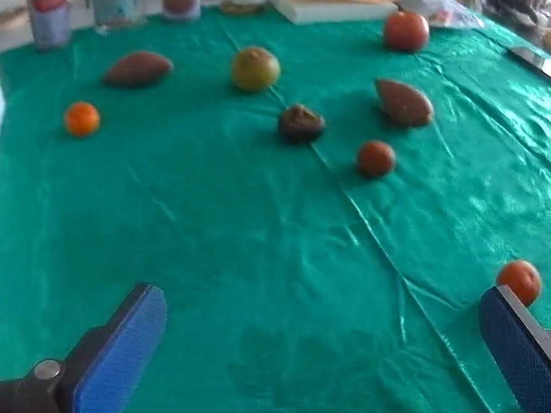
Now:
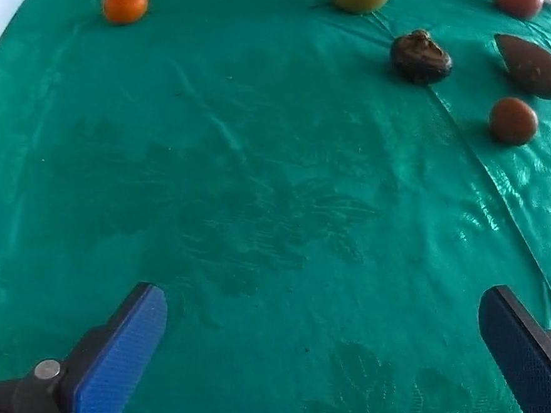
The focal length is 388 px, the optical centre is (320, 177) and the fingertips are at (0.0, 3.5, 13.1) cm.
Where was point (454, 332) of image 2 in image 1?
[322, 315]
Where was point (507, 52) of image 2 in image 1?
[383, 96]
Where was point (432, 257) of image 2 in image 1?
[305, 270]
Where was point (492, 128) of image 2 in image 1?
[360, 168]
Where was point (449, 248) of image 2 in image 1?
[318, 262]
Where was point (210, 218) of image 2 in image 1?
[163, 266]
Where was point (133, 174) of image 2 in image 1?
[111, 246]
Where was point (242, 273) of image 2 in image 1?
[185, 296]
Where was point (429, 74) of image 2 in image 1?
[307, 136]
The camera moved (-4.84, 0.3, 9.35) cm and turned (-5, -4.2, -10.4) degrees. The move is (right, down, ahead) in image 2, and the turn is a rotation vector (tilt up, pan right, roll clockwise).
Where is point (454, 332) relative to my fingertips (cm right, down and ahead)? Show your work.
Same point in image 1: (322, 315)
Lens distortion: too large to triangulate
Depth by eye ≈ 13.8 cm
Right of the camera ≈ 5.3 cm
Down from the camera ≈ 6.1 cm
From the fingertips = (right, down, depth) - fingertips = (5.3, 6.1, 13.8) - (0.0, 3.5, 13.1) = (5.3, 2.6, 0.7) cm
Is that point where the fingertips would close? no
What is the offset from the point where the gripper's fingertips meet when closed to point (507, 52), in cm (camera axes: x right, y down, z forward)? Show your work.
Same point in image 1: (383, 96)
Lens distortion: too large to triangulate
Depth by eye ≈ 28.8 cm
Right of the camera ≈ 15.8 cm
Down from the camera ≈ -10.6 cm
From the fingertips = (right, down, depth) - fingertips = (15.8, -10.6, 28.8) - (0.0, 3.5, 13.1) = (15.8, -14.1, 15.7) cm
Is that point where the fingertips would close? no
